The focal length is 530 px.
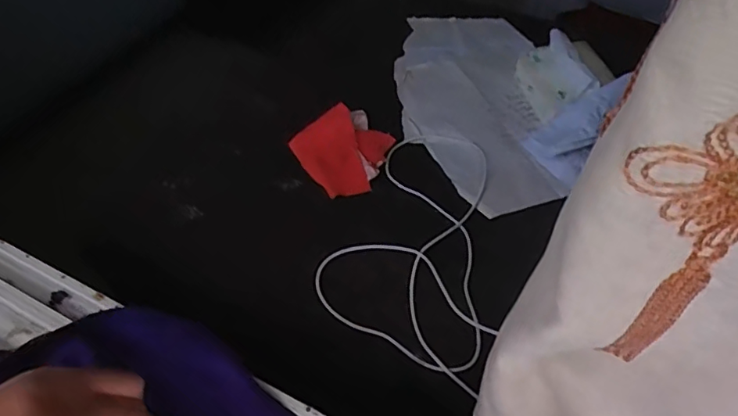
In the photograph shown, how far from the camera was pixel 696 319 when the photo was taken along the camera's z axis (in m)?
0.195

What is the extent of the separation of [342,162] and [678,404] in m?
0.447

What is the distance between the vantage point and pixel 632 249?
0.164m

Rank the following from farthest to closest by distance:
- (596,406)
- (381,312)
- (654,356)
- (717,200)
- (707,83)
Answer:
(381,312) > (596,406) > (654,356) > (717,200) > (707,83)

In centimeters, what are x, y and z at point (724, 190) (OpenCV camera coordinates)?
(9.3, -0.5, 14.0)

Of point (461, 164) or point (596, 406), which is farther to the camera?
point (461, 164)

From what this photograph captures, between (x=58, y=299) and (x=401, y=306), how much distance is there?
0.288 metres

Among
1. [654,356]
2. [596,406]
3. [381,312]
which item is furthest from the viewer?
[381,312]

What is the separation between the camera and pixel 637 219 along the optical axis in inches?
6.10

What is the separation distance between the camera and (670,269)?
171 millimetres

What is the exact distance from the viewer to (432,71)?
755 millimetres

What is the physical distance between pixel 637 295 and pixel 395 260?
1.187 ft

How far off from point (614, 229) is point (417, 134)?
512 millimetres

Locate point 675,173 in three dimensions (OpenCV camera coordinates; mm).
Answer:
(81, -9, 140)

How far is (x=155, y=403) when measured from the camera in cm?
32.9

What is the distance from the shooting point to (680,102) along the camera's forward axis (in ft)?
0.416

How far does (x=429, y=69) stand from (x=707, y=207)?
0.642 m

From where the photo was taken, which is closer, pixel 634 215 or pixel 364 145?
pixel 634 215

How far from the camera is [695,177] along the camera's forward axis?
14.0 centimetres

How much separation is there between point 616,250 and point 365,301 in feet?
1.209

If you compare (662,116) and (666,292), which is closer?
(662,116)

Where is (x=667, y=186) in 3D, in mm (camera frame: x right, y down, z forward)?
(81, -6, 145)

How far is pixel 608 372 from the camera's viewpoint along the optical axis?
241 mm
